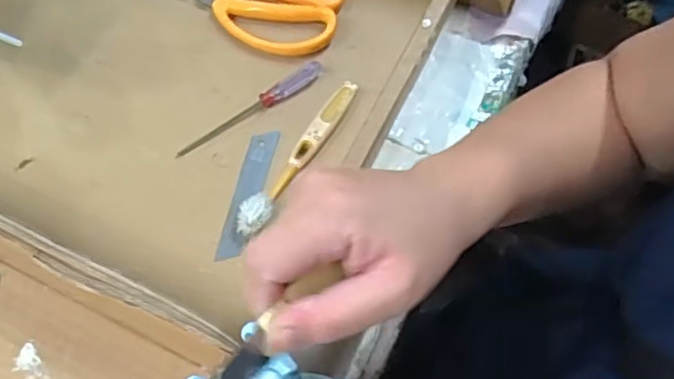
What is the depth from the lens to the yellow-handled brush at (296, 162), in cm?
41.5
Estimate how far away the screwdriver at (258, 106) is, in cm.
43.5
